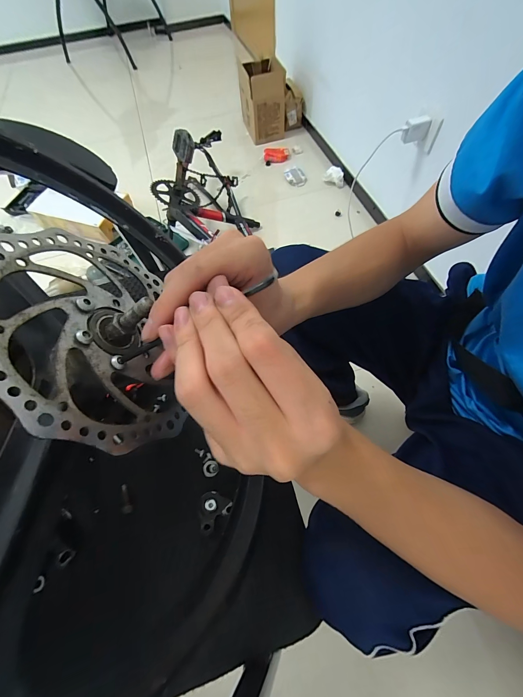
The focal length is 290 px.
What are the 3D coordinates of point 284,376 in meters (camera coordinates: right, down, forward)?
(0.010, 0.012, 0.124)

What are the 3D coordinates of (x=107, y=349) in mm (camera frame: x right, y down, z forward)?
(-97, 1, 183)

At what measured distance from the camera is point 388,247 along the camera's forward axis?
1.049 feet

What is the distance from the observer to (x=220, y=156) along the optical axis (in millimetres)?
1273

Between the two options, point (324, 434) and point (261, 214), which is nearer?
point (324, 434)

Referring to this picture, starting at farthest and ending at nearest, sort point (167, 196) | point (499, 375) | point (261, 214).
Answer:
point (261, 214) > point (167, 196) > point (499, 375)

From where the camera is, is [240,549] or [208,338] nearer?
[208,338]

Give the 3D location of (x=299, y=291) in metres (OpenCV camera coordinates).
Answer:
(0.034, -0.050, 0.255)

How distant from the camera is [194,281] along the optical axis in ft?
0.533

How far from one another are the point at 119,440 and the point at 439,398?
42.3cm

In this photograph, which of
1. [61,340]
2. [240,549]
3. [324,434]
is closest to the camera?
[324,434]

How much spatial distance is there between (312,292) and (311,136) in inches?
58.68

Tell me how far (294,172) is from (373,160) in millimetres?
495

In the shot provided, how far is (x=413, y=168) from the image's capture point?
0.841m

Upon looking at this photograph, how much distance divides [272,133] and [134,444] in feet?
5.155

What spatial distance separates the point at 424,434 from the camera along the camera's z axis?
0.395 meters

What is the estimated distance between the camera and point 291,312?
241 millimetres

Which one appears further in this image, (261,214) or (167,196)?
(261,214)

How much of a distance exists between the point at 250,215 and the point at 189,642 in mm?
1196

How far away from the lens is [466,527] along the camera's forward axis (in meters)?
0.195

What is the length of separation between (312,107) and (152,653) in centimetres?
178.8

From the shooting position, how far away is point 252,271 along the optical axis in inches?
7.02

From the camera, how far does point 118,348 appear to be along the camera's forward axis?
0.619 ft
